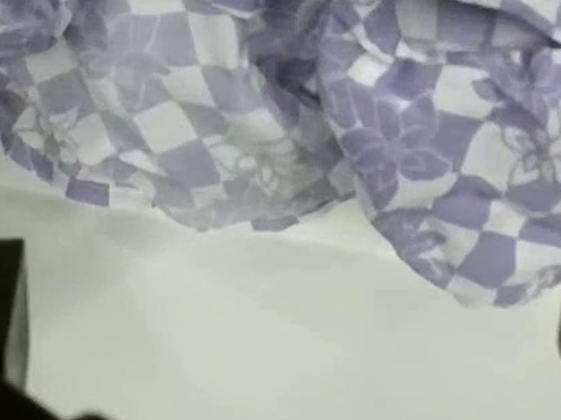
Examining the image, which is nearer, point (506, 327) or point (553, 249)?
point (553, 249)

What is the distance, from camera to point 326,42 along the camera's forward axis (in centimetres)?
27.2

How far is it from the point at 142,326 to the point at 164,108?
4.93 inches

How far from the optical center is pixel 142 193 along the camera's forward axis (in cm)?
32.3

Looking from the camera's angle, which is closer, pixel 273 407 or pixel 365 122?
pixel 365 122

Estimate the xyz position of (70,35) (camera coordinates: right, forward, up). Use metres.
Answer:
(-0.058, 0.268, 0.048)

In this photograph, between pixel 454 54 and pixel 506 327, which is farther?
pixel 506 327

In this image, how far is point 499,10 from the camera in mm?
269

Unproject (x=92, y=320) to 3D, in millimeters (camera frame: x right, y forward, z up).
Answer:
(-73, 379, -43)

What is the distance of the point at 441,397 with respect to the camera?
39.2 centimetres

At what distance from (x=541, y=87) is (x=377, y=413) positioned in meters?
0.155

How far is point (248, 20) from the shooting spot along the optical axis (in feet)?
0.878

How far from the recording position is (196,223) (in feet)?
1.124

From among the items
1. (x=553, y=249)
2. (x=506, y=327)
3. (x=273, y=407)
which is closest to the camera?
(x=553, y=249)

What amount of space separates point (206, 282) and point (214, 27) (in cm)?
15.7

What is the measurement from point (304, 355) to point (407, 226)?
10.6cm

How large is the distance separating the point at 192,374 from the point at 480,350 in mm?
115

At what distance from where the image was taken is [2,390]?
10.5cm

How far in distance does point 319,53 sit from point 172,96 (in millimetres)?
43

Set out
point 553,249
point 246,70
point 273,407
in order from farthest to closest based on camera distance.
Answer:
1. point 273,407
2. point 553,249
3. point 246,70

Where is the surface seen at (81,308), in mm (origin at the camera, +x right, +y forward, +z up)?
(-77, 381, -39)

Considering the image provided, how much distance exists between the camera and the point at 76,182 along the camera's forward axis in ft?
1.046

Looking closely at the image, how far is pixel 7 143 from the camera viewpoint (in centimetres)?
31.1
